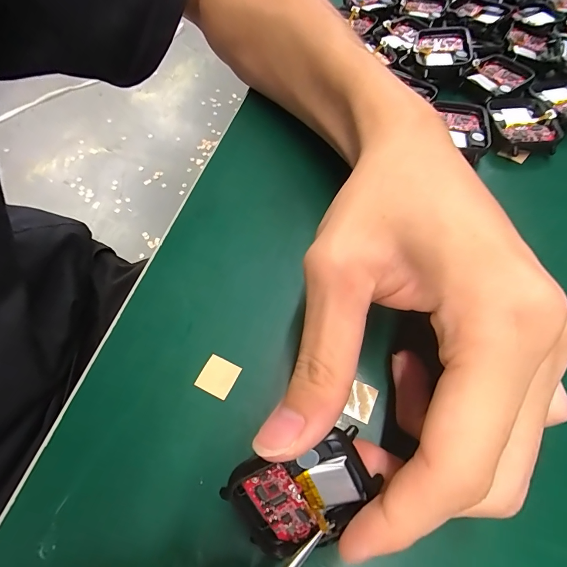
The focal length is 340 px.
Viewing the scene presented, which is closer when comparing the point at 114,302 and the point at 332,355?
the point at 332,355

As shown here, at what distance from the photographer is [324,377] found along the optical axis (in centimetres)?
10.4

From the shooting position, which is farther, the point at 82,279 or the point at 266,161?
the point at 82,279

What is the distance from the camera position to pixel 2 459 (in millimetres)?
278

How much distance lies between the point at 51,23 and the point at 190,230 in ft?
0.505

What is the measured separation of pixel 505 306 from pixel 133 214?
49.14 inches

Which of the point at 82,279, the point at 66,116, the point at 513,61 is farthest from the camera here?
the point at 66,116

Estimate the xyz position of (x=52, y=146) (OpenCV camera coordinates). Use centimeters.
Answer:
(-91.8, -54.4, 133.6)

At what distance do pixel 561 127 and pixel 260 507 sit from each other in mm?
268

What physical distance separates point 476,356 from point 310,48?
0.567 ft

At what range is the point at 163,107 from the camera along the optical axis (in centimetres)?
144.9

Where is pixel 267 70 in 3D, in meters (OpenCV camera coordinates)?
(-0.010, -0.132, 0.208)

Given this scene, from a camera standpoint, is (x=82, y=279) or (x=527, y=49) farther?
(x=82, y=279)

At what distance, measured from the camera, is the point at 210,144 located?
1334mm

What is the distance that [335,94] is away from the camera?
0.161 m

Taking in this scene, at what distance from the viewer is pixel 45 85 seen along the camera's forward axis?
146.5 cm

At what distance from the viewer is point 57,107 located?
1477mm

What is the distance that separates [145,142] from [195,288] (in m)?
1.437

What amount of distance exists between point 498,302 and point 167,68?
71.75 inches

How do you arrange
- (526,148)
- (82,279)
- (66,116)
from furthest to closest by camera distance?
(66,116) > (82,279) > (526,148)

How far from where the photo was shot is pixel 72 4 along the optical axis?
19.7cm

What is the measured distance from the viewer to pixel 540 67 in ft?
0.780

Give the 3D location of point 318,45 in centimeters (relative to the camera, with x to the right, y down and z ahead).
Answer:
(1.8, -12.1, 17.2)
